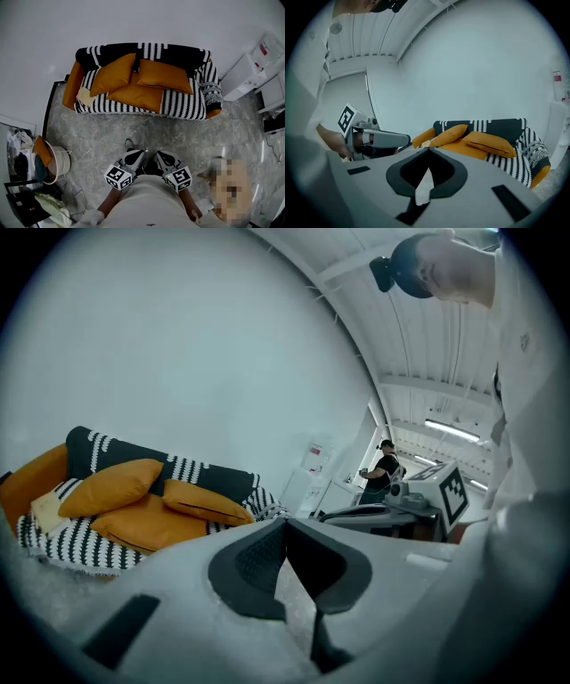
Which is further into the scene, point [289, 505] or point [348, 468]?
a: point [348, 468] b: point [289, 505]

a

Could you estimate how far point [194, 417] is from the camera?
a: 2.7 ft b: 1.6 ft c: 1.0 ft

a

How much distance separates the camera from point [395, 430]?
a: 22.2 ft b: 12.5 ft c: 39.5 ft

b

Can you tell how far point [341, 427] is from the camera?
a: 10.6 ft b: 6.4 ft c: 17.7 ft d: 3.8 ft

b

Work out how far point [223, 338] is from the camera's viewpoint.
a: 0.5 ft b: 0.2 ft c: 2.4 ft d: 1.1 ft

c

